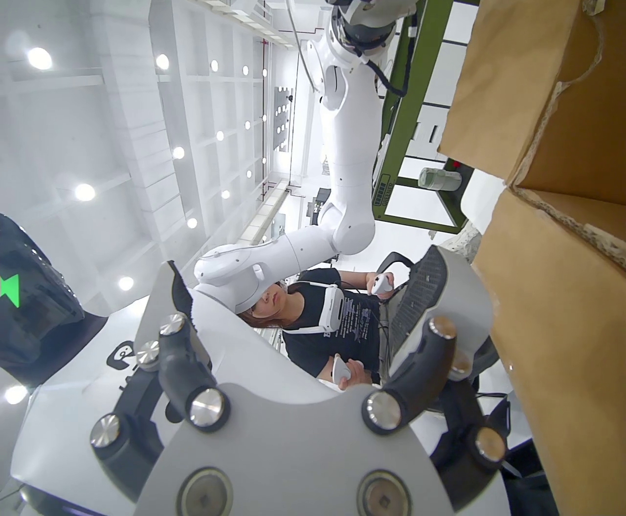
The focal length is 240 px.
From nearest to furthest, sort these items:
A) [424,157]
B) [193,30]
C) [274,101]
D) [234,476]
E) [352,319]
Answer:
1. [234,476]
2. [352,319]
3. [424,157]
4. [193,30]
5. [274,101]

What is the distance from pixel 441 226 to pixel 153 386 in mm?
847

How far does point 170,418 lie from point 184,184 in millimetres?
5710

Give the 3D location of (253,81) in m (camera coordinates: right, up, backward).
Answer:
(-1.383, 4.510, -6.081)

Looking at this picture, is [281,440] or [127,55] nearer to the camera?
[281,440]

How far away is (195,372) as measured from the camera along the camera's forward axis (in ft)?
0.218

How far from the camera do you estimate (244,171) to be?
649.7 cm

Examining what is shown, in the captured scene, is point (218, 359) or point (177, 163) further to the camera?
point (177, 163)

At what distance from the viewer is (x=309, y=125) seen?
20.680 ft

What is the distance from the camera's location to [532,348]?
0.505ft

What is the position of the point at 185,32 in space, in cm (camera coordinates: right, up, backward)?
(-225.3, 411.4, -411.6)

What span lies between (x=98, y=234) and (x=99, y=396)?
4883 mm

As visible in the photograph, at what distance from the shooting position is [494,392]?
0.703 m

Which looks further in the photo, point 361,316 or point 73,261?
point 73,261

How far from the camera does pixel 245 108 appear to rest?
6080 millimetres

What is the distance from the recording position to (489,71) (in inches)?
8.49

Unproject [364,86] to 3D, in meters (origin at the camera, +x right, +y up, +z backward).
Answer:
(0.082, 0.225, -0.312)

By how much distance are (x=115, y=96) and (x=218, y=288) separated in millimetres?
4930

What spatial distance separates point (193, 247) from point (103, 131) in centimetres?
269.8

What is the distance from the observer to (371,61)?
0.870 ft

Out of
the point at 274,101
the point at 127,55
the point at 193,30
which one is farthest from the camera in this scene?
the point at 274,101

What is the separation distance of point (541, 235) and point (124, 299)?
5.505 meters

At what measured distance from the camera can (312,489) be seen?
4.5cm
